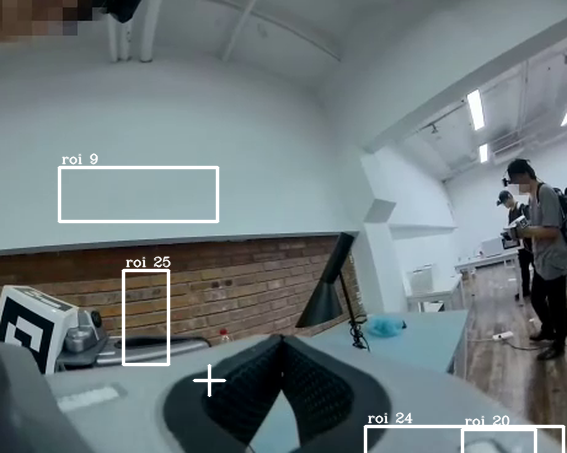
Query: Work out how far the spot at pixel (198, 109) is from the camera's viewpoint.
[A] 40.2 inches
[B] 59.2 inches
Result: A
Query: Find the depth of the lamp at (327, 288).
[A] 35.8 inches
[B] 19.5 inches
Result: B
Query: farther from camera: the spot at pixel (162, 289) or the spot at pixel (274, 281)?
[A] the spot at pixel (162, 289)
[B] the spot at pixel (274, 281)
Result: B
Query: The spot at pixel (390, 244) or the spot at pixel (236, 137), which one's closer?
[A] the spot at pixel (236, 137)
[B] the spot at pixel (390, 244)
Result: A
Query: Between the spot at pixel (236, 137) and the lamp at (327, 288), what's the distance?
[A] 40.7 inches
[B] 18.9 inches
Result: A
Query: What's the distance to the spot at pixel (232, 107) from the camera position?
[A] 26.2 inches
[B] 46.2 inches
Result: B
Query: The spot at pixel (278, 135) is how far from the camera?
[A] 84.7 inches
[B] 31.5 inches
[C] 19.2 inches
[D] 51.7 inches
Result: D
